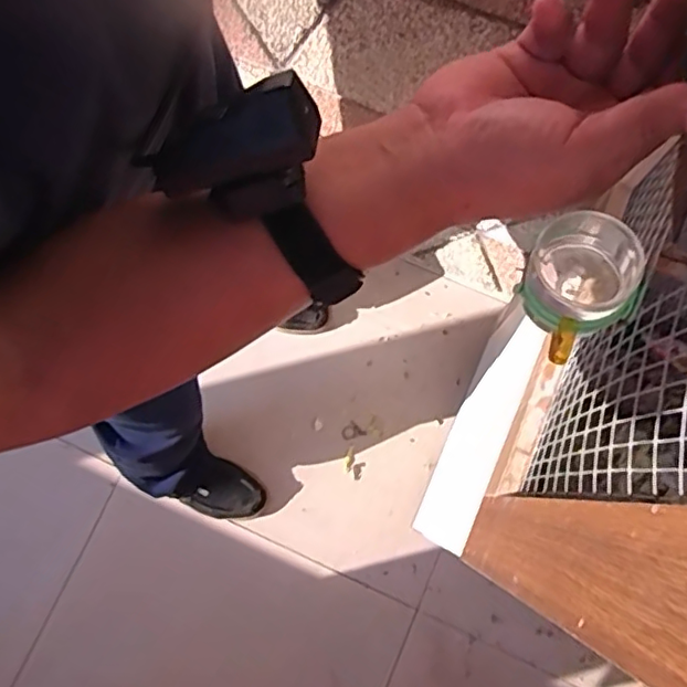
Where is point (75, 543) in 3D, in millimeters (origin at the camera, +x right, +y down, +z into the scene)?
(-668, 500, 1590)

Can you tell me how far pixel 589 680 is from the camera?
1069mm

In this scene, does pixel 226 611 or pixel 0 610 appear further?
pixel 226 611

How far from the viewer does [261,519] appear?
1.122 metres

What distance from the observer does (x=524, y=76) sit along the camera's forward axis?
0.302 meters

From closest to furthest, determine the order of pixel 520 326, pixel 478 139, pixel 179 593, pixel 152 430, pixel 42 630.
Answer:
pixel 478 139
pixel 152 430
pixel 520 326
pixel 42 630
pixel 179 593

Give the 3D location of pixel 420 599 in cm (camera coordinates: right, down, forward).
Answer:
(12.6, 42.1, 104.8)

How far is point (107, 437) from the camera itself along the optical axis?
772 millimetres

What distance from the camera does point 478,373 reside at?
1.079 metres

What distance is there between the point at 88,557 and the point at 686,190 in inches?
63.39

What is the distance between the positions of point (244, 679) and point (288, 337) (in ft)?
2.866

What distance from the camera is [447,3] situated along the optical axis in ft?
2.154

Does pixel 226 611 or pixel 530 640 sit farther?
pixel 226 611

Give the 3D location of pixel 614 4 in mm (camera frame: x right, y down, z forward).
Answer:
(115, -143, 270)

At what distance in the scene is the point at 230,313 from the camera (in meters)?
0.293

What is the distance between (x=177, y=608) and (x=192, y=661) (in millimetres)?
134

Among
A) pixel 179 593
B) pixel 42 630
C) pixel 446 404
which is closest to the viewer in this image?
pixel 446 404

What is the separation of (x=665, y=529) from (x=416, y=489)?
0.912 m

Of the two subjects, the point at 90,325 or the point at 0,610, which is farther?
the point at 0,610

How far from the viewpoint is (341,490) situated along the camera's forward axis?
3.727 ft

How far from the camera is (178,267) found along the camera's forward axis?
0.281 metres

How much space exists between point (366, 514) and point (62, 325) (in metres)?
0.910

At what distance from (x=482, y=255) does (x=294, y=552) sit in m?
0.622
